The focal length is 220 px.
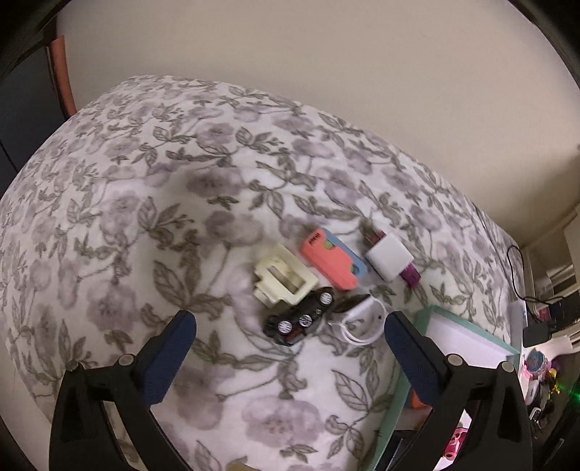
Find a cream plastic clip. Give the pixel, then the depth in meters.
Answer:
[285,277], 0.202 meters

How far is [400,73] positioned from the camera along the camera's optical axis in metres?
0.275

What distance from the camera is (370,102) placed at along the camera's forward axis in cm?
34.5

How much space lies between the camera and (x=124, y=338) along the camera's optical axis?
0.163 m

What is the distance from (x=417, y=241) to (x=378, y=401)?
218 millimetres

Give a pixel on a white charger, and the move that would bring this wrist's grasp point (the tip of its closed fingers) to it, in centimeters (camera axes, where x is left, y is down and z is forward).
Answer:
[390, 261], offset (-11.1, -2.1, 9.6)

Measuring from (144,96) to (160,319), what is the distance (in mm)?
504

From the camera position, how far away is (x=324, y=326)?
210 millimetres

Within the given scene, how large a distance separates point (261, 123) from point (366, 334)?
354 mm

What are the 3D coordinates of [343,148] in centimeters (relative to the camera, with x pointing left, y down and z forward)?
(-9.2, -17.0, 34.1)

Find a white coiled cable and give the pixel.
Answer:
[363, 321]

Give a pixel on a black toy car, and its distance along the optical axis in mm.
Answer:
(301, 321), 180 mm

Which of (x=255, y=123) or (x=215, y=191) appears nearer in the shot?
(x=215, y=191)

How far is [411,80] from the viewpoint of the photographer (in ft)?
0.905

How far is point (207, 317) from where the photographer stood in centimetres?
19.3

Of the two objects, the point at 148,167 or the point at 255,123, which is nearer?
the point at 148,167

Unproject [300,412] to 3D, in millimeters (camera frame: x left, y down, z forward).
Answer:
(-10, 153, 168)

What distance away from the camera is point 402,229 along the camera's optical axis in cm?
28.4

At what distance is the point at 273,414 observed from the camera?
0.535 feet

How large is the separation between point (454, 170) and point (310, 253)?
1.328 feet
